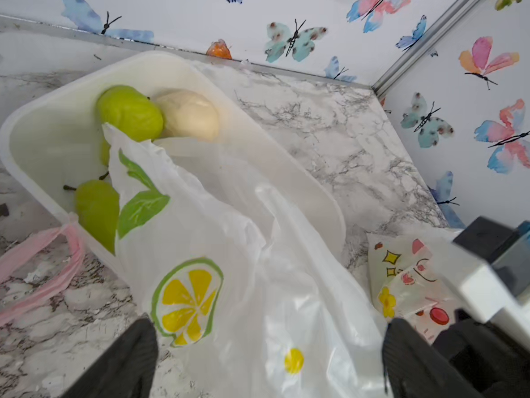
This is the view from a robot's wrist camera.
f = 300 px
Q: With 10 cm more along my pointing direction, would I still be short of the white tray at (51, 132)? Reply YES or NO.
A: YES
Q: Sideways distance, fingertips to the white tray in centimetres? No need to be exact.
A: Roughly 24 cm left for the white tray.
